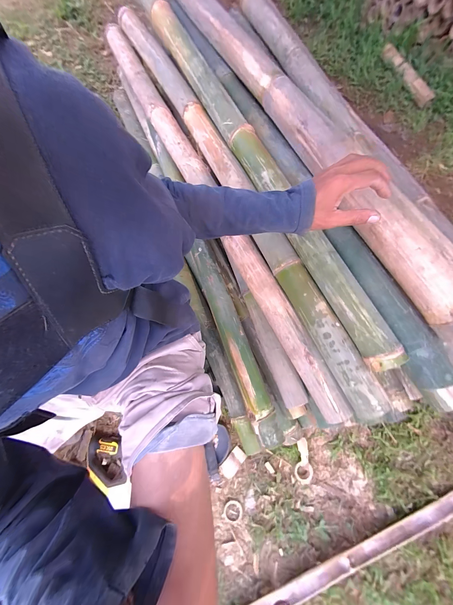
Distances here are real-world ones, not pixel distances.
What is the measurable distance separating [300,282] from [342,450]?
0.558 meters

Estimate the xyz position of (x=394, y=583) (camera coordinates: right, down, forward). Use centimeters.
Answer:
(43.8, 73.3, 59.0)

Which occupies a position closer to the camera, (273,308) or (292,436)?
(273,308)

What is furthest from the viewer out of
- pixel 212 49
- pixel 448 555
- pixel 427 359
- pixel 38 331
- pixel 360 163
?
pixel 212 49

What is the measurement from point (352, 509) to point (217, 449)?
0.419 metres

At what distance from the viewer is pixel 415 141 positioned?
97.1 centimetres

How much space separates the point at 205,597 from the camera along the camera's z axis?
0.242 metres

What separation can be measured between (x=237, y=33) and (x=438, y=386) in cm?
99.1

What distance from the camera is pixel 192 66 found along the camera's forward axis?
64.1 centimetres

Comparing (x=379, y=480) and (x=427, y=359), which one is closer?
(x=427, y=359)

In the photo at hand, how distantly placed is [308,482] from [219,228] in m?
0.748

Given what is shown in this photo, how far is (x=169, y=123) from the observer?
2.296 feet

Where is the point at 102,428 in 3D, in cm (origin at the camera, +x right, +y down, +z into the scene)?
(-37.3, 37.6, 67.7)

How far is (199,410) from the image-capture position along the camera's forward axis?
380 mm

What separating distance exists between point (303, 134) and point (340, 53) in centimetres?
106.8

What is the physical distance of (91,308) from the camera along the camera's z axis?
0.182 metres

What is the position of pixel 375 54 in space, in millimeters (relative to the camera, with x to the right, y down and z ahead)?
(713, -1183, 1082)

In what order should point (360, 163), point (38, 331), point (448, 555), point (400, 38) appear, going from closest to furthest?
point (38, 331) < point (360, 163) < point (448, 555) < point (400, 38)

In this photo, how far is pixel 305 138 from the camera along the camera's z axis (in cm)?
53.3

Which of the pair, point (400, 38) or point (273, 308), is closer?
point (273, 308)

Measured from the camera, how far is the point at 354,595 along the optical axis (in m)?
0.584

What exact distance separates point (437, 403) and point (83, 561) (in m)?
0.649

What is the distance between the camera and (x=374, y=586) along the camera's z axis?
0.589 metres
